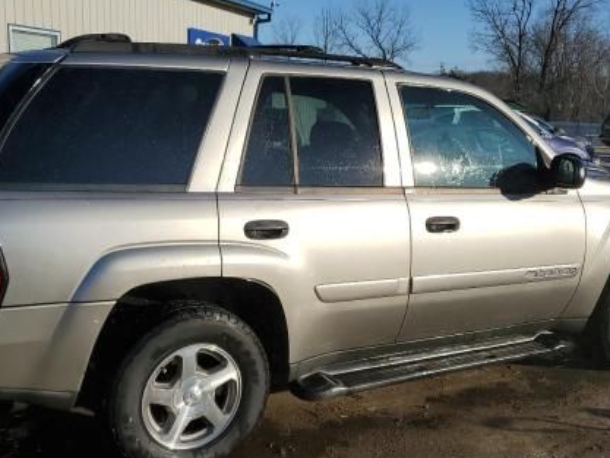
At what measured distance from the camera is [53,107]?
323cm

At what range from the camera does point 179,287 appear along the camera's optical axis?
3403 millimetres

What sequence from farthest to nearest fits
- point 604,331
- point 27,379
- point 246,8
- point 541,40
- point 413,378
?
point 541,40 > point 246,8 > point 604,331 > point 413,378 > point 27,379

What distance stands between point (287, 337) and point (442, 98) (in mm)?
1624

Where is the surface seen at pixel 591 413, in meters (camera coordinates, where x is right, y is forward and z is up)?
(1.66, 4.52, -1.07)

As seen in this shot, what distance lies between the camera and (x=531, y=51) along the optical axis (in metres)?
53.7

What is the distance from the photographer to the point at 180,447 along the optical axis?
11.4 feet

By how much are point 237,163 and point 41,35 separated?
1232 centimetres

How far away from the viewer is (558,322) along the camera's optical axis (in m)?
4.81

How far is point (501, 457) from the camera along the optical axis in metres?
3.91

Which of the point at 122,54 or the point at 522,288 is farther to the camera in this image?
the point at 522,288

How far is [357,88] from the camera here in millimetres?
4031

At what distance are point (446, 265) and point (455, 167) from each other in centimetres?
55

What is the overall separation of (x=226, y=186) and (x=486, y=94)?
1.82 meters

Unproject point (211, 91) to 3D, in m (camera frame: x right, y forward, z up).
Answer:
(-0.43, 3.57, 0.63)

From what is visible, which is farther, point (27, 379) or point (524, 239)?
point (524, 239)

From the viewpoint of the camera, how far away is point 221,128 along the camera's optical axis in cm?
353

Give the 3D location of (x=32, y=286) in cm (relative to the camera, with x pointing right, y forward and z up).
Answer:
(-107, 301, -22)

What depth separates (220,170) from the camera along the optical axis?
3.48m

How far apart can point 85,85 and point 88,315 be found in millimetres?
988

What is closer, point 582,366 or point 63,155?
point 63,155

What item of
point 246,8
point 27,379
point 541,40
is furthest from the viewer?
point 541,40

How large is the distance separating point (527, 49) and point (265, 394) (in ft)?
177
